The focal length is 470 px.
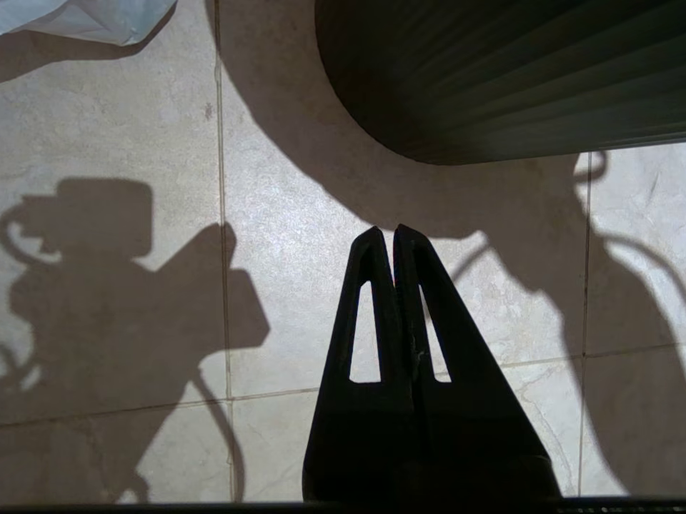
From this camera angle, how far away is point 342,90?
31.7 cm

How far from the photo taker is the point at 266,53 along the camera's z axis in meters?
0.315

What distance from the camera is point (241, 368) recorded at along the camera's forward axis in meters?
0.324

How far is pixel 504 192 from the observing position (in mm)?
375

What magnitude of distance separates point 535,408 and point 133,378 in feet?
1.038

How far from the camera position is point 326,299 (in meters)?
0.338

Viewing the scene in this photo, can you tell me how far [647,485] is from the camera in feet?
1.470

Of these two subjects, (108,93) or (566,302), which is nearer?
(108,93)

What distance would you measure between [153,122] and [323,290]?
156mm

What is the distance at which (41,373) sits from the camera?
287 millimetres

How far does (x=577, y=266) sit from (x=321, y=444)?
383 millimetres

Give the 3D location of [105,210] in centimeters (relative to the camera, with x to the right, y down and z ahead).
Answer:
(-14.6, -2.9, 29.0)

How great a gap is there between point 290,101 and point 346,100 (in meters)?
0.038

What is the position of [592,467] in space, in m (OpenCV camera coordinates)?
(0.226, 0.191, 0.423)

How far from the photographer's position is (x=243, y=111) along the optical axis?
1.027 ft

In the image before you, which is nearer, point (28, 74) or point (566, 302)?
point (28, 74)

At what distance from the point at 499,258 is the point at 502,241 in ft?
0.044

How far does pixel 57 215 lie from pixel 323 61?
0.195 metres

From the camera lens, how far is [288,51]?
32.0 centimetres

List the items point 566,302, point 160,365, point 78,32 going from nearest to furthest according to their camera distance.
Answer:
1. point 78,32
2. point 160,365
3. point 566,302

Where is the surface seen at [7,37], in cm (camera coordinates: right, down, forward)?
(-19.0, -12.5, 27.1)

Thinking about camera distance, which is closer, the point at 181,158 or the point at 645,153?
the point at 181,158

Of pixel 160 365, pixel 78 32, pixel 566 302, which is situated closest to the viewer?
pixel 78 32
